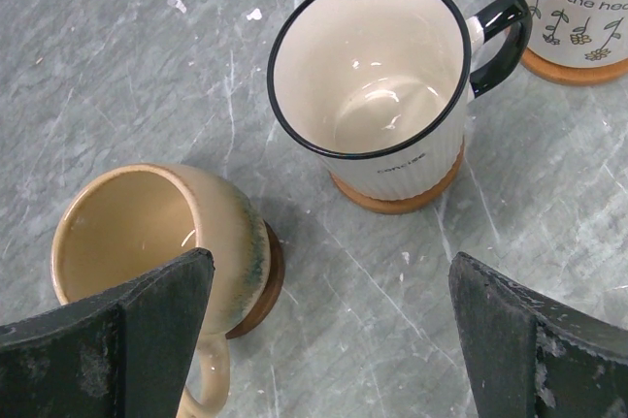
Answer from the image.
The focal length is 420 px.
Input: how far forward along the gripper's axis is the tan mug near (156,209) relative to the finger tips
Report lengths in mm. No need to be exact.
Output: Roughly 75mm.
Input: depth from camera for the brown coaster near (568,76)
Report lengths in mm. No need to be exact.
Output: Roughly 252mm.
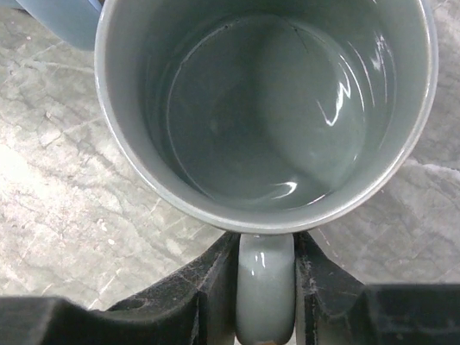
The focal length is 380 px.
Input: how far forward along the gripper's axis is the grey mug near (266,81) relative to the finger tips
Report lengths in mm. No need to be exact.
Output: Roughly 52mm.
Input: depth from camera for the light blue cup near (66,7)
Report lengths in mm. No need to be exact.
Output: Roughly 123mm.
